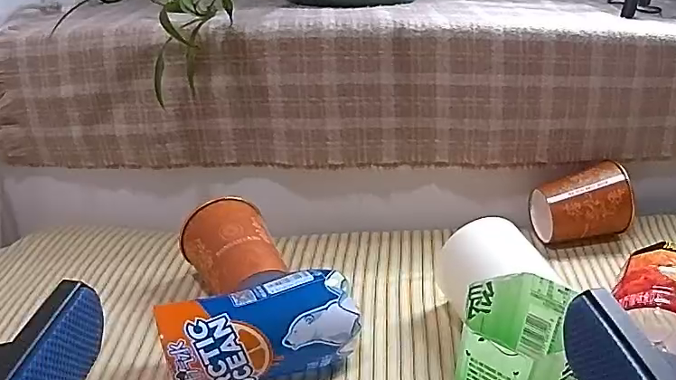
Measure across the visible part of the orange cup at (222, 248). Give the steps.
Physical size: about 6.1 cm
Edge pixels: (192, 264), (265, 227)
Apparent size = sqrt((265 - 192)^2 + (264 - 227)^2) = 82 px
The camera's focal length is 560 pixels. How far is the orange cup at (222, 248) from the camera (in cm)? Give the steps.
Depth = focal length * physical size / apparent size = 560 * 6.1 / 82 = 41.7 cm
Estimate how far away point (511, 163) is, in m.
0.487
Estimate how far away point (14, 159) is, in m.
0.492
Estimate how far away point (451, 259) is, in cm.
36.9
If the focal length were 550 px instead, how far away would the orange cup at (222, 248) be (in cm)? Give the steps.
Depth = focal length * physical size / apparent size = 550 * 6.1 / 82 = 40.9 cm
